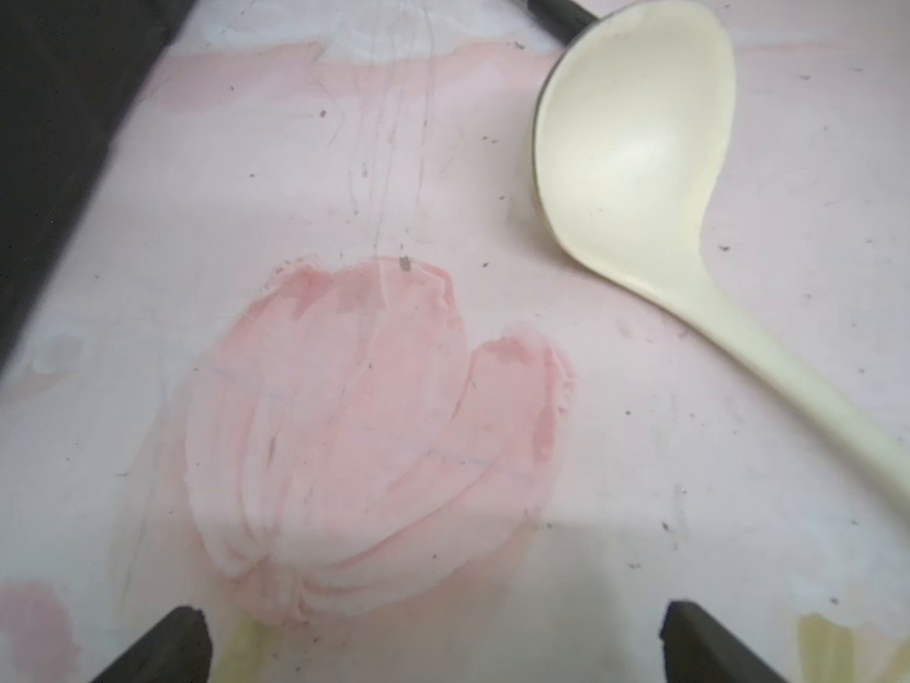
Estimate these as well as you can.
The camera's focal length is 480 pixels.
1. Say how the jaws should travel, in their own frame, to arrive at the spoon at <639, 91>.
6.2 cm to the right, 9.1 cm up, 10.0 cm forward.
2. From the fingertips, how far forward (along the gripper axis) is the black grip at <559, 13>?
18.9 cm.
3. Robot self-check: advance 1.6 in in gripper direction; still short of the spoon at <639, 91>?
Yep.
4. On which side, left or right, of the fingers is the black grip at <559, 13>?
Right.
